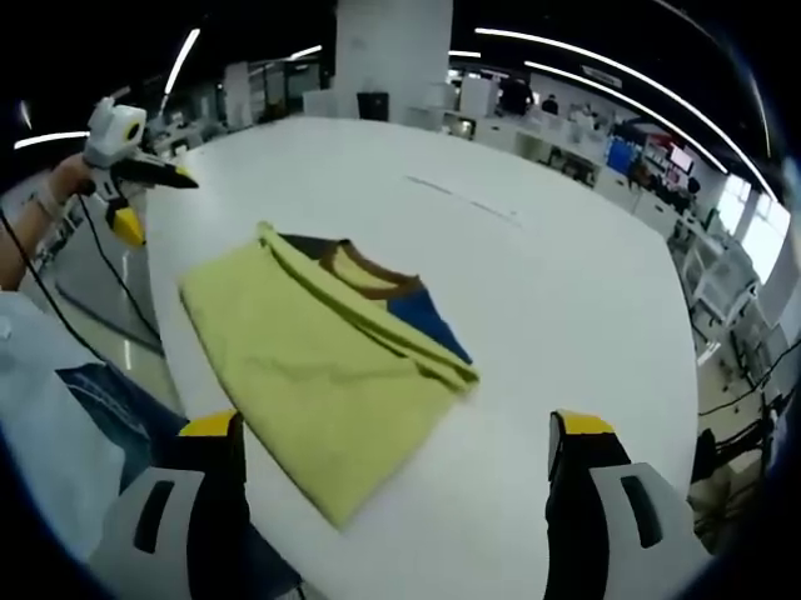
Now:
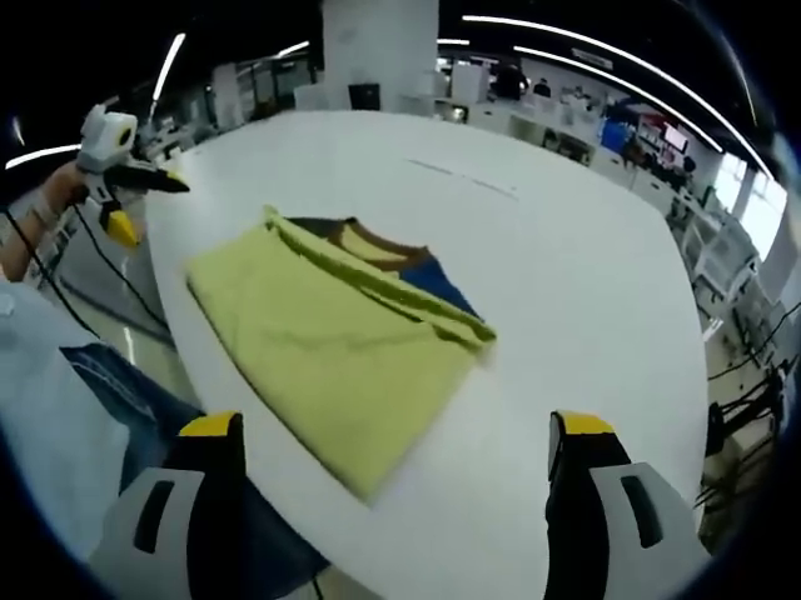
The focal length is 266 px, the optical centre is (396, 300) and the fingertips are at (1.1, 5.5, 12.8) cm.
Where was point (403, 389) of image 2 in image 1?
[382, 425]
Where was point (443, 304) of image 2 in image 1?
[428, 341]
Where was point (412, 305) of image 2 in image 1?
[397, 340]
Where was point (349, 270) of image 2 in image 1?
[337, 298]
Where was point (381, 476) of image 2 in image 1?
[355, 507]
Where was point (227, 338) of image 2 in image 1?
[215, 358]
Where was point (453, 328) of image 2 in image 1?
[436, 366]
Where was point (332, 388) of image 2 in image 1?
[313, 419]
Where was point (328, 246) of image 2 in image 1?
[318, 270]
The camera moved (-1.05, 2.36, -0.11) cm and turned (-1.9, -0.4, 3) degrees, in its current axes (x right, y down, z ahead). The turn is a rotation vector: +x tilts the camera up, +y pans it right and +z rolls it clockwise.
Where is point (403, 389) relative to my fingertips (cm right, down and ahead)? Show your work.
In image 1: (382, 425)
Lens distortion: too large to triangulate
Depth ≈ 19.8 cm
Right of the camera ≈ 0.6 cm
Down from the camera ≈ 6.9 cm
From the fingertips = (right, down, depth) - fingertips = (0.6, 6.9, 19.8) - (1.1, 5.5, 12.8) = (-0.5, 1.4, 7.0) cm
Between the fingers? no
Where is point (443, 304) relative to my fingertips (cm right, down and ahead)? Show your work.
In image 1: (428, 341)
Lens distortion: small
Corrected for the turn = (428, 341) rotated by (1.9, 0.4, -3) degrees = (432, 330)
Disparity in y = 330 - 304 = 26 px
Pixels from centre = 330 - 300 = 30 px
Depth = (focal length × move down - pixels from centre × move ahead) / disparity = (266 × 2.36 - 30 × (-0.11)) / 26 = (627.76 - (-3.3)) / 26 = 631.06 / 26 = 24.3 cm
Right of the camera = (x - centre x) × depth / focal length = (443 - 396) × 24.3 / 266 = 4.3 cm
Down from the camera = (y - centre y) × depth / focal length = (304 - 300) × 24.3 / 266 = 0.4 cm
From the fingertips = (right, down, depth) - fingertips = (4.3, 0.4, 24.3) - (1.1, 5.5, 12.8) = (3.2, -5.1, 11.5) cm
Between the fingers? no
